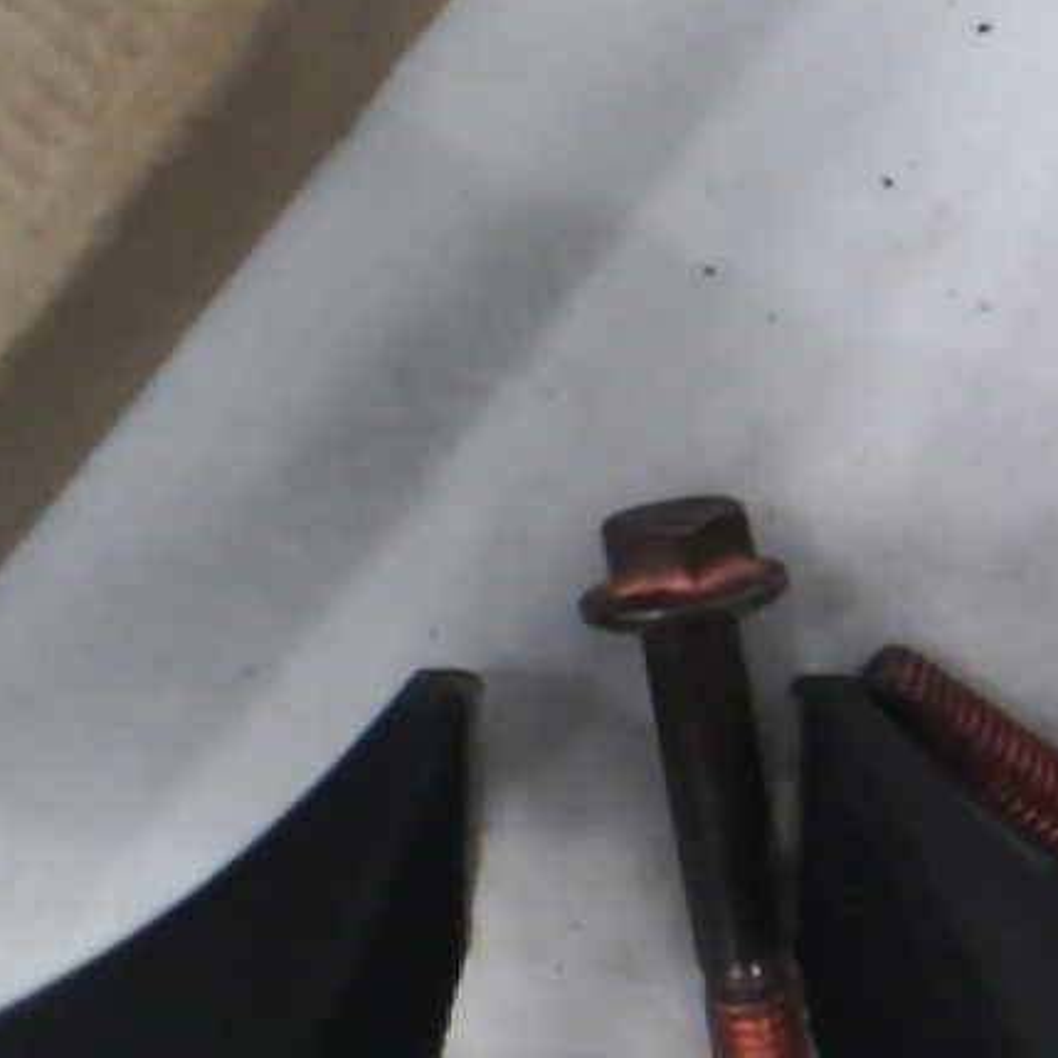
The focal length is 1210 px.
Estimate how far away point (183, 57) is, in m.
0.090
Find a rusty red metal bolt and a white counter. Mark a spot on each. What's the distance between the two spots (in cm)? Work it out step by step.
Rusty red metal bolt: pixel (701, 689), depth ~ 11.8 cm
White counter: pixel (1002, 242), depth ~ 12.7 cm
Offset across the image ~ 5.5 cm
Depth offset = 12.7 - 11.8 = 0.9 cm
Total distance = sqrt(offset across the image**2 + depth offset**2) = sqrt(5.5**2 + 0.9**2) = 5.6 cm
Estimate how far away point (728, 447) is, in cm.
12.7
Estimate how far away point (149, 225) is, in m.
0.098
